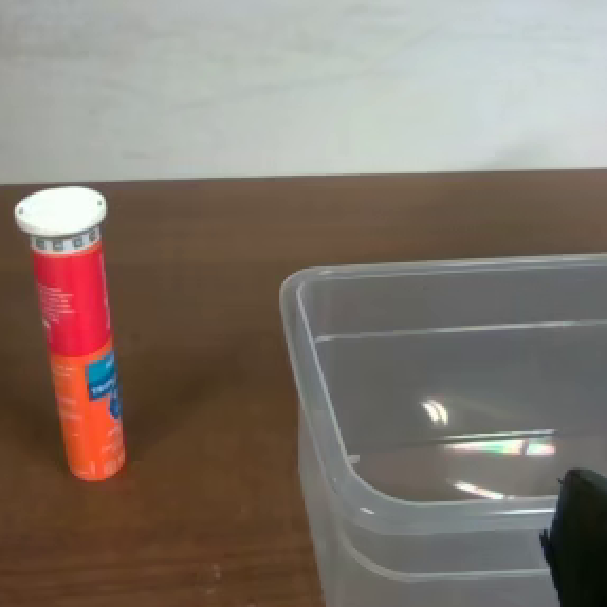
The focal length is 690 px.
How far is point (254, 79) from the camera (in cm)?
59.5
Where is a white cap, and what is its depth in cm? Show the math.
Position in the image: (58, 212)
Edges: (15, 211), (104, 211)
Span in pixels = 104 - 15 = 89 px
True span ≈ 3.4 cm
Distance from the camera = focal length × true span / span in pixels = 690 × 3.4 / 89 = 26.4 cm
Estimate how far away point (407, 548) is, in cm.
19.2
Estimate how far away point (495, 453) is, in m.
0.338
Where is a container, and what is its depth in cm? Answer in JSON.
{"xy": [504, 371], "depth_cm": 32.3}
